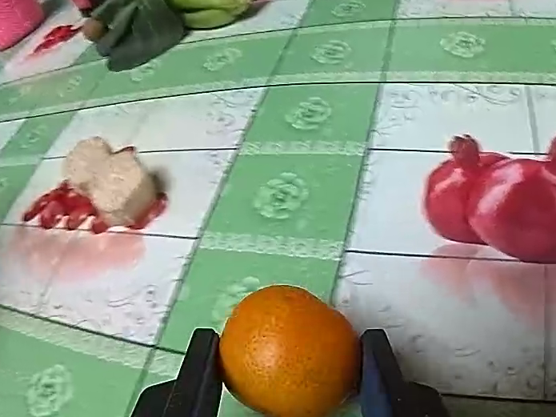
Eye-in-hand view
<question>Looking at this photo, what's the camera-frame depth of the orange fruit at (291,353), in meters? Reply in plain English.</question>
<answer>The camera sees the orange fruit at (291,353) at a depth of 0.11 m.</answer>
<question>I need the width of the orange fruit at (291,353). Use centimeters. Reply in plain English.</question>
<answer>The orange fruit at (291,353) is roughly 3 cm across.</answer>
